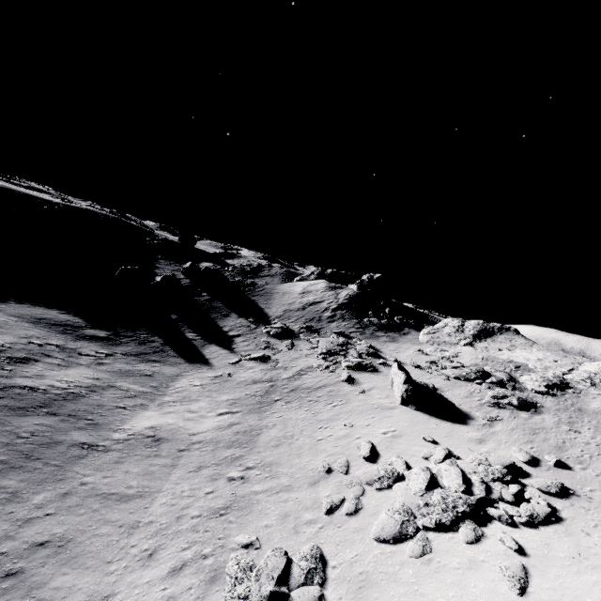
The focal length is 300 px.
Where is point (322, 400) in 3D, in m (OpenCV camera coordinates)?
(1.49, 6.76, 20.30)

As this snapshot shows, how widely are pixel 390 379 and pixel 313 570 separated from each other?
12.8 metres

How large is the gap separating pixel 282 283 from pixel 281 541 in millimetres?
35360

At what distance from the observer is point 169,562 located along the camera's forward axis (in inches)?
361

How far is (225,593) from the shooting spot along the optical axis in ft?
27.6

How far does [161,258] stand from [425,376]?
41.3m

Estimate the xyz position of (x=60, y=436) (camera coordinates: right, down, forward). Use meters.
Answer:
(-10.72, 6.06, 13.43)

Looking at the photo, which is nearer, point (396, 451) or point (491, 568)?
point (491, 568)

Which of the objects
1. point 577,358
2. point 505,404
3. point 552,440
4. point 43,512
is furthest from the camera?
point 577,358

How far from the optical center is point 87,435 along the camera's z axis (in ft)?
46.2

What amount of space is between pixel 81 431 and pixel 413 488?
1503cm

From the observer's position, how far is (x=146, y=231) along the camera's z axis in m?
57.8

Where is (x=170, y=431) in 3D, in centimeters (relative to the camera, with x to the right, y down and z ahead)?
(-689, 694, 1592)

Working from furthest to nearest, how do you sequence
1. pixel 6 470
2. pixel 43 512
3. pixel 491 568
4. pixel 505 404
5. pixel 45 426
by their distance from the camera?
1. pixel 505 404
2. pixel 45 426
3. pixel 6 470
4. pixel 43 512
5. pixel 491 568

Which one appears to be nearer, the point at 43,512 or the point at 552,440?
the point at 43,512

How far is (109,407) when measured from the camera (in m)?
16.6

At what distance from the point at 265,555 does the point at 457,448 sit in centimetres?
1007

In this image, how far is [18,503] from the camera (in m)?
9.96

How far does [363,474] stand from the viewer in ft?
43.4

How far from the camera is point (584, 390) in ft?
64.4

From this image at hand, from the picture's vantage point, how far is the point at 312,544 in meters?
10.2

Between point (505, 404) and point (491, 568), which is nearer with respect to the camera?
point (491, 568)

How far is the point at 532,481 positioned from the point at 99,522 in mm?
15988
